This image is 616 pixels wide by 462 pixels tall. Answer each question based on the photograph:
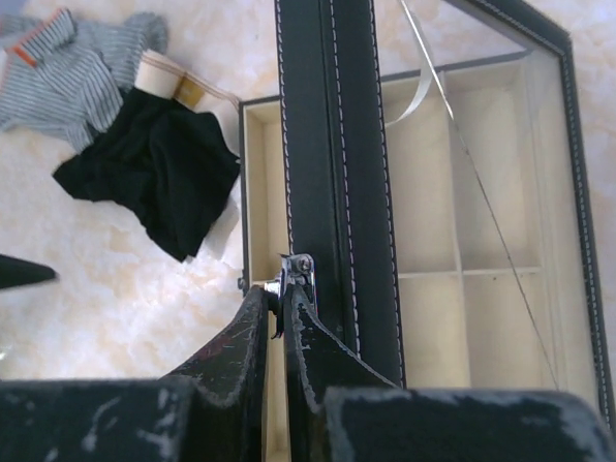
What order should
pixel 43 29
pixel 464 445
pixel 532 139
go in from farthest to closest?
1. pixel 43 29
2. pixel 532 139
3. pixel 464 445

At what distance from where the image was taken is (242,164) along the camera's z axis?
416 mm

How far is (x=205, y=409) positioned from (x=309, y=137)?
11.3 cm

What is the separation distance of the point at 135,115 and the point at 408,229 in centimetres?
29.7

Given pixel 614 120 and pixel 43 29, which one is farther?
pixel 43 29

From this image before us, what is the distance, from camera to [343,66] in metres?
0.14

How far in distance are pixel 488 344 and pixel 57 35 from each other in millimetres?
583

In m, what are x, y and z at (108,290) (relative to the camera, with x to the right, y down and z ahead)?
(-0.229, 0.068, 0.500)

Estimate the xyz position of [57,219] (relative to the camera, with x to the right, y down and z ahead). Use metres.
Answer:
(-0.305, -0.014, 0.530)

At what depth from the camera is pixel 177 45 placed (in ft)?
1.64

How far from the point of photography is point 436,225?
404mm

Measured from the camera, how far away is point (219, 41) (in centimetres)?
48.4

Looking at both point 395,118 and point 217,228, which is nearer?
point 395,118

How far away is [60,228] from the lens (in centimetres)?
52.8

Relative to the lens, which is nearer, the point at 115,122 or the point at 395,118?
the point at 395,118

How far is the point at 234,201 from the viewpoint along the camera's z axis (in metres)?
0.46

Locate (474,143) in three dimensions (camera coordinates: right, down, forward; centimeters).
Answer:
(14.4, -7.6, 39.2)

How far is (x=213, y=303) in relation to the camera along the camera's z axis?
0.46m

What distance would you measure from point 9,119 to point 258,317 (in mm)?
604

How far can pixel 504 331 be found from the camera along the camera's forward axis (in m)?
0.38

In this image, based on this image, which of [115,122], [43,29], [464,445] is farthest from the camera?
[43,29]

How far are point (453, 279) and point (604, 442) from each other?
379 mm

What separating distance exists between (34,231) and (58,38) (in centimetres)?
23.6
